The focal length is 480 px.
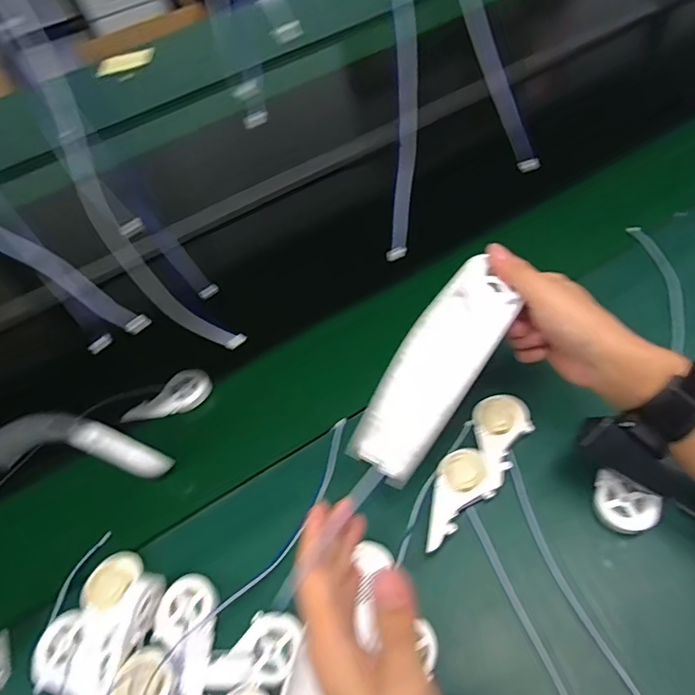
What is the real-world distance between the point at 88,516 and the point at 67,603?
0.272m

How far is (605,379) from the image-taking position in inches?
13.24

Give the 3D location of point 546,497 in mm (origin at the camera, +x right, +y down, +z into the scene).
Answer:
(168, 126, 382)

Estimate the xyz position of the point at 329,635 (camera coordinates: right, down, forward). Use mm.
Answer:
(-8, 145, 235)

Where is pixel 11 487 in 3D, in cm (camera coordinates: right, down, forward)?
(-39.6, 16.8, 59.4)

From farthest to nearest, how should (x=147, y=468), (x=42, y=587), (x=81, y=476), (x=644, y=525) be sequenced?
(x=81, y=476) > (x=42, y=587) > (x=147, y=468) > (x=644, y=525)

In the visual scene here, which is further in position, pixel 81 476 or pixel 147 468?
pixel 81 476

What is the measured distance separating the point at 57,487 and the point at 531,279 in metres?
0.630

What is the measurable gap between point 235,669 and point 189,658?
40mm

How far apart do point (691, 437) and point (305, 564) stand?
10.87 inches

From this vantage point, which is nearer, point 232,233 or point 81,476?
point 232,233

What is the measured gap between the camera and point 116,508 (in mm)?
690

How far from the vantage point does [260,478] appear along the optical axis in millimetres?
447

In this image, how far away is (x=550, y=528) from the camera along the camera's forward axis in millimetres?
367

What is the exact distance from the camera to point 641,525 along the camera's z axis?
13.53 inches

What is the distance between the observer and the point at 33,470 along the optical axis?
62.1cm

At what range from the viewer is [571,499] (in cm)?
37.8

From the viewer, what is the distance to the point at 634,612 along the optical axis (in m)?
0.323

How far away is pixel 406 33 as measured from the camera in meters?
0.217

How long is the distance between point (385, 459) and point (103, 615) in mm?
258

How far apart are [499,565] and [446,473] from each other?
0.083 metres

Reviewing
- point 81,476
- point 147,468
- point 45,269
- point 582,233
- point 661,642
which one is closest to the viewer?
point 45,269
